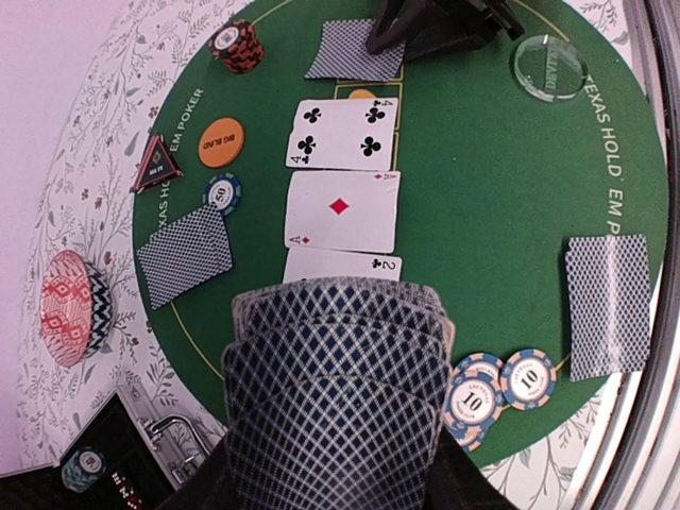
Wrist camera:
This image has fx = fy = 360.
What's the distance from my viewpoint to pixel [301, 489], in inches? Roughly 2.6in.
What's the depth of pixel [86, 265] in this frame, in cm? Roughly 28.6cm.
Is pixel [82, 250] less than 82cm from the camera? Yes.
